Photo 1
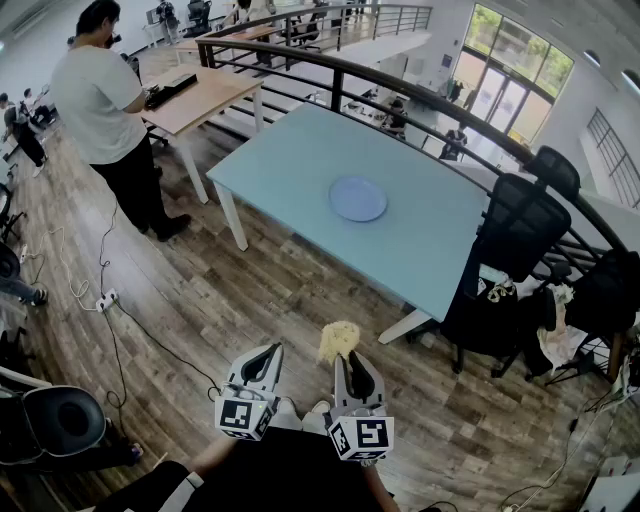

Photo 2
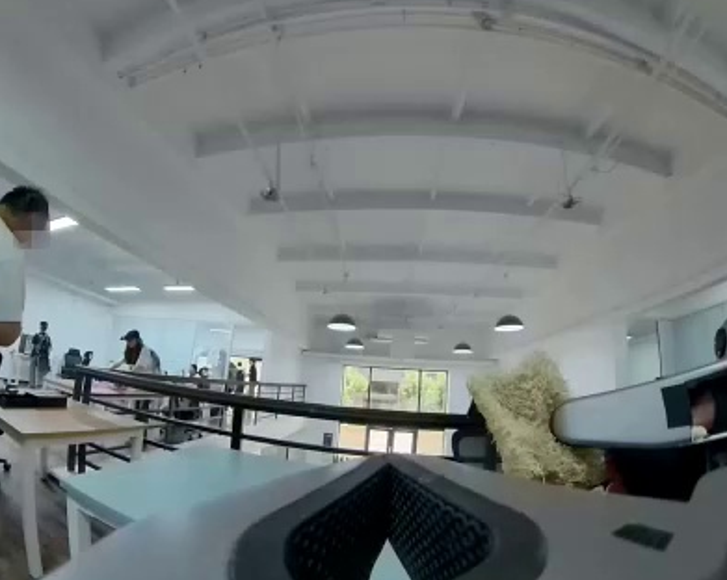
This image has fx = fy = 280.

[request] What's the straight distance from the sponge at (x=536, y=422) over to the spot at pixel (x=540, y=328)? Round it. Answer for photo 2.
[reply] around 7.2 metres
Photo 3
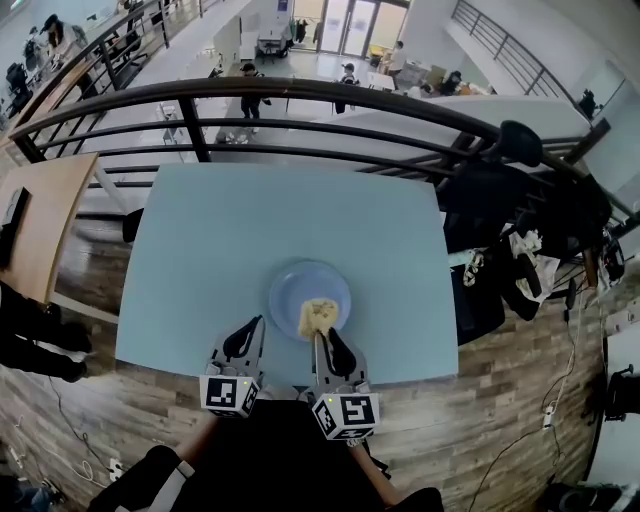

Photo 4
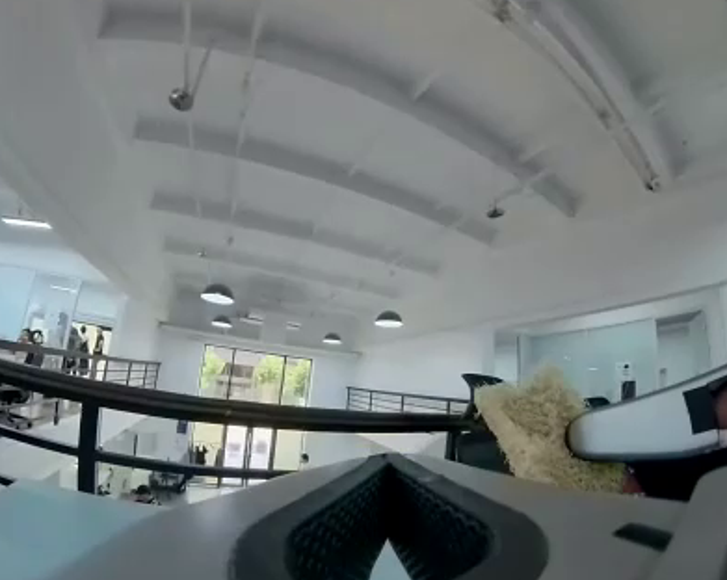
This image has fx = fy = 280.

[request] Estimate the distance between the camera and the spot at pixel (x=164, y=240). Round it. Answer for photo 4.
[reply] around 5.2 metres
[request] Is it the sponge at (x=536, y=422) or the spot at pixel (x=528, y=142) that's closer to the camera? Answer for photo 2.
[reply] the sponge at (x=536, y=422)
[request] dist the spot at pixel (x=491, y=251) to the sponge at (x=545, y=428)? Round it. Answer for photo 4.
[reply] around 5.9 metres
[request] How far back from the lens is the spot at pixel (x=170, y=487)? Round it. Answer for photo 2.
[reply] around 0.6 metres
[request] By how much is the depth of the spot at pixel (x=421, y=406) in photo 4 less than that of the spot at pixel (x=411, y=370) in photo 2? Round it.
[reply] 1.5 metres
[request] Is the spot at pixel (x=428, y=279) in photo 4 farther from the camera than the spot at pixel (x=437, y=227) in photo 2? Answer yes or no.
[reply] yes
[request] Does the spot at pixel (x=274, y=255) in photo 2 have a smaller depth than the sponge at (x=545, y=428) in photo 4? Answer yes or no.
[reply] no
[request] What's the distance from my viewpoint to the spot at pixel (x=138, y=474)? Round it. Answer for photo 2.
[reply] around 0.6 metres
